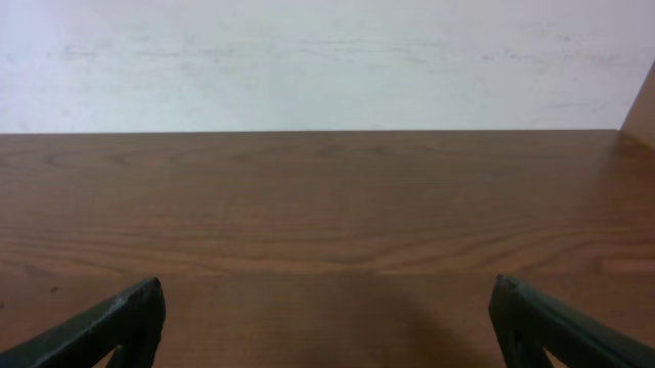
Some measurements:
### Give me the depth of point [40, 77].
21.8 in

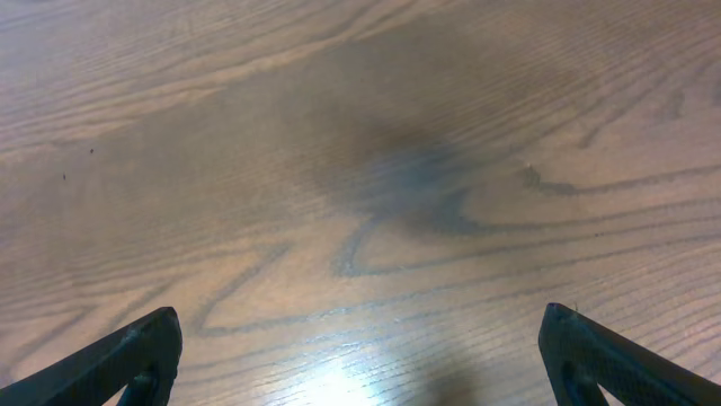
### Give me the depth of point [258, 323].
12.1 in

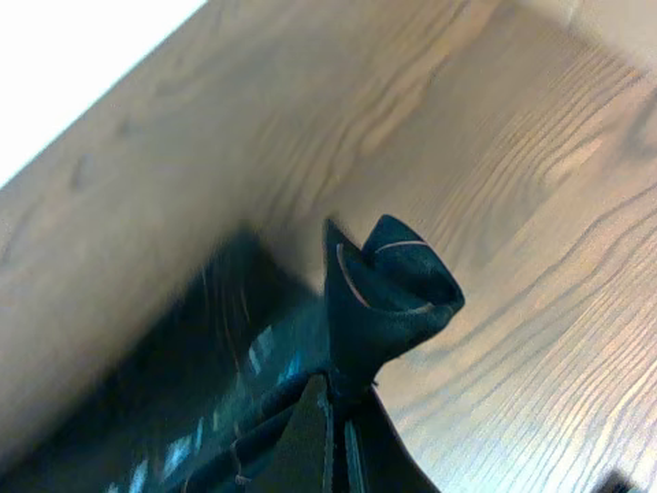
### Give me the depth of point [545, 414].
15.9 in

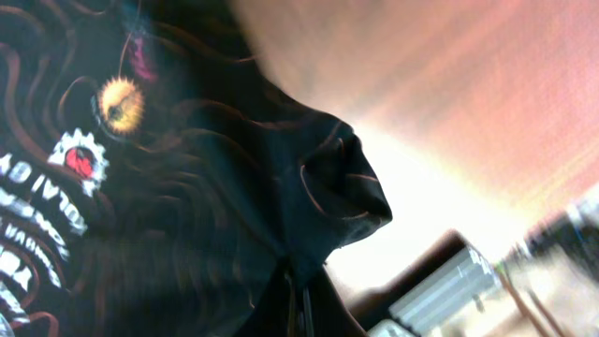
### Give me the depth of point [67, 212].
9.3 in

